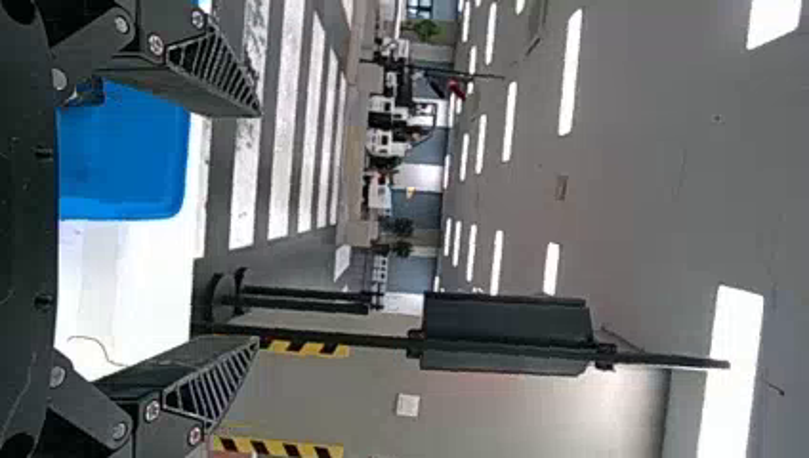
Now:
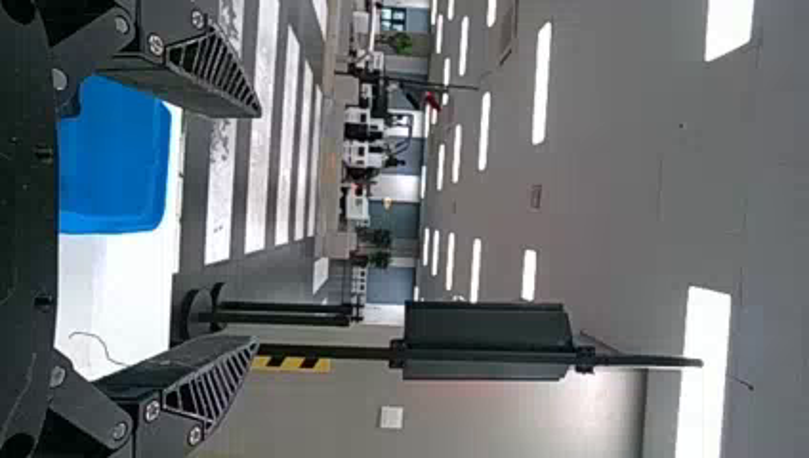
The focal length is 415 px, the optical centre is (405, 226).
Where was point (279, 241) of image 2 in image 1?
[301, 228]
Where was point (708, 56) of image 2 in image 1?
[750, 44]
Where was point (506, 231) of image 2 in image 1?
[529, 224]
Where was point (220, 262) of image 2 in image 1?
[243, 248]
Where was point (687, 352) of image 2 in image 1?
[714, 353]
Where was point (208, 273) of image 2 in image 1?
[232, 258]
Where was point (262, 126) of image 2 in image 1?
[286, 115]
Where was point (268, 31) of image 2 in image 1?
[294, 17]
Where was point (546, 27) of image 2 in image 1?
[577, 15]
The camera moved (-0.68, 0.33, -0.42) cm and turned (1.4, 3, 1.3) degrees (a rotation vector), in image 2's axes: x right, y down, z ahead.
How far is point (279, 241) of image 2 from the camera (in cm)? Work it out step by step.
Same point in image 1: (301, 228)
Lens distortion: small
Without the rotation = (301, 228) rotated by (-1.4, -3, -1.3) degrees = (278, 241)
Shift in x = 278 - 279 = -1 px, too small to triangulate
Estimated depth: about 418.0 cm
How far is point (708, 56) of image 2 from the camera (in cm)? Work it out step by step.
Same point in image 1: (750, 44)
Lens distortion: small
Without the rotation = (750, 44) rotated by (-1.4, -3, -1.3) degrees = (708, 56)
Shift in x = 708 - 708 = 0 px, too small to triangulate
Estimated depth: about 213.0 cm
